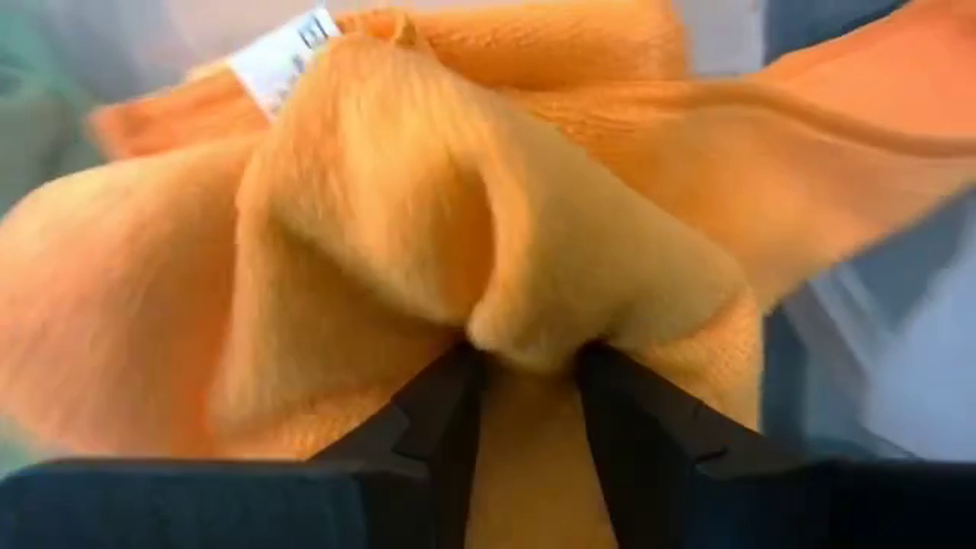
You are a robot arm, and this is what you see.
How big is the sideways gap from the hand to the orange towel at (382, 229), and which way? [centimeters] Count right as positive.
-2.9
